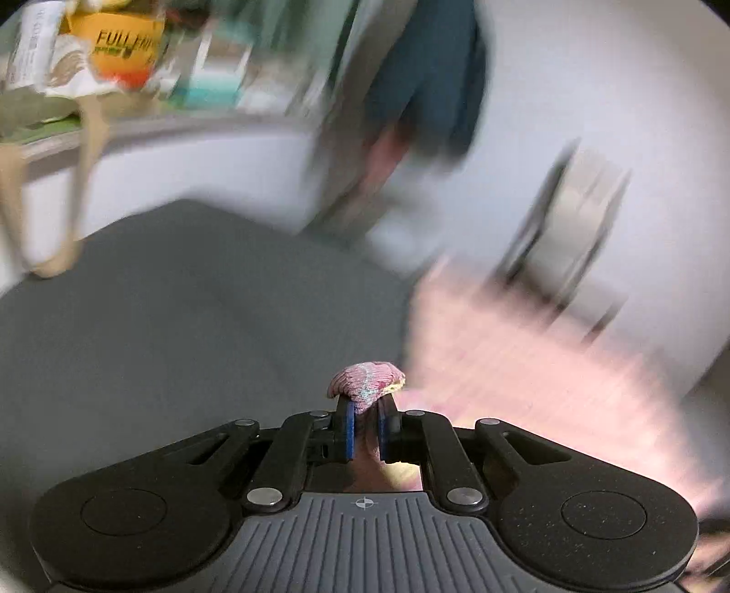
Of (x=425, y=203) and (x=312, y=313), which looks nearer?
(x=312, y=313)

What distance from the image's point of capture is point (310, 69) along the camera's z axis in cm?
87.4

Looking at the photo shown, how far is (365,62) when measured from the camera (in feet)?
3.96

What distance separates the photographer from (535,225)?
1.49 m

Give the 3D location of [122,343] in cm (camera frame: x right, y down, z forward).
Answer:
(-22.6, 2.3, 26.9)

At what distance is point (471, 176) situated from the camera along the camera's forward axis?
1.45 metres

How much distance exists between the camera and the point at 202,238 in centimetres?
44.9

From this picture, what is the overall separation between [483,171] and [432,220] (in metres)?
0.35

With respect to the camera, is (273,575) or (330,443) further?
(330,443)

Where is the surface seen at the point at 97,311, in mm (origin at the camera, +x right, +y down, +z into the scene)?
(-274, -9, 280)

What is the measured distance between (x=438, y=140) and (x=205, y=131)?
0.84m

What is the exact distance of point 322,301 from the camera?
0.43 meters

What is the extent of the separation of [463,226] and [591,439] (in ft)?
4.50

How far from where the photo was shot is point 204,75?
0.53 metres

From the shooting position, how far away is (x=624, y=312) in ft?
5.16

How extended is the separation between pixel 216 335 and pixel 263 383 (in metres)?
0.07

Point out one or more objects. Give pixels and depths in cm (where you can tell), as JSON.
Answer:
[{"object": "grey bed", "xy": [182, 319], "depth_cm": 32.1}, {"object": "pink knit garment", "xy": [365, 386]}]

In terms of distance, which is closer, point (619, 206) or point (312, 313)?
point (312, 313)
